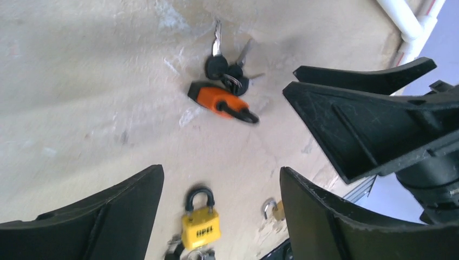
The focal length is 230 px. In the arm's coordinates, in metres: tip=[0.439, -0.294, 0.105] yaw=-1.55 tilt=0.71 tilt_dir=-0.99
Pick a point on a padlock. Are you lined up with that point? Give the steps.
Padlock: pixel (201, 233)
Spot straight below the gripper: (162, 118)
Gap right in the picture ≈ 0.020 m
Gap up in the picture ≈ -0.150 m
Picture right, in the arm's axes = (cos(yaw), sin(yaw)) = (cos(-1.55), sin(-1.55)) = (0.021, -1.000)
Picture up, in the arm's axes = (-sin(yaw), cos(yaw)) = (1.000, 0.021)
Move = gap right · picture right + gap up · picture up = 0.020 · (0.021, -1.000) + (-0.150) · (1.000, 0.021) = (-0.150, -0.023) m
Goal = tip + move = (0.439, -0.294) + (-0.150, -0.023) = (0.289, -0.317) m
Distance to move = √((-0.150)² + (-0.023)²) = 0.152 m
Lined up (within 0.02 m)? 0.152 ≥ 0.02, so no
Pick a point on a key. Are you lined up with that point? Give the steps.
Key: pixel (215, 62)
Spot straight below the gripper: (162, 118)
Gap right in the picture ≈ 0.055 m
Gap up in the picture ≈ 0.047 m
Picture right, in the arm's axes = (cos(yaw), sin(yaw)) = (cos(-1.55), sin(-1.55)) = (0.021, -1.000)
Picture up, in the arm's axes = (-sin(yaw), cos(yaw)) = (1.000, 0.021)
Move = gap right · picture right + gap up · picture up = 0.055 · (0.021, -1.000) + 0.047 · (1.000, 0.021) = (0.048, -0.054) m
Goal = tip + move = (0.439, -0.294) + (0.048, -0.054) = (0.487, -0.348) m
Distance to move = √(0.048² + (-0.054)²) = 0.072 m
Lined up (within 0.02 m)? 0.072 ≥ 0.02, so no
